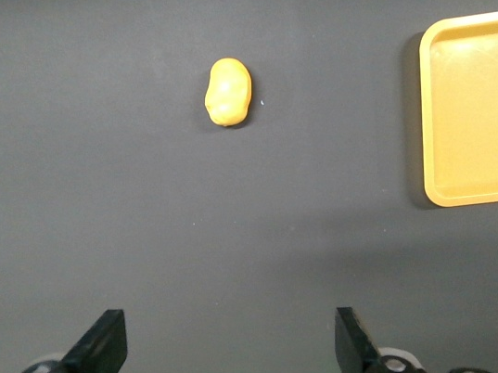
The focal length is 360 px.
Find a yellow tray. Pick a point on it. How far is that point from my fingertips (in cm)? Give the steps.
Where the fingertips would meet: pixel (231, 332), depth: about 16.4 cm
Yellow tray: pixel (483, 61), depth: about 51.4 cm
Ahead = object depth - fingertip depth = 51.4 - 16.4 = 35.0 cm
Right of the fingertips: about 34.2 cm
Down from the fingertips: about -25.6 cm
Distance = sqrt(ahead^2 + right^2 + down^2) = sqrt(35.0^2 + 34.2^2 + (-25.6)^2) = 55.2 cm
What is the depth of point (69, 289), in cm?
62.1
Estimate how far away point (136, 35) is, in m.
0.534
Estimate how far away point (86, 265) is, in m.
0.611
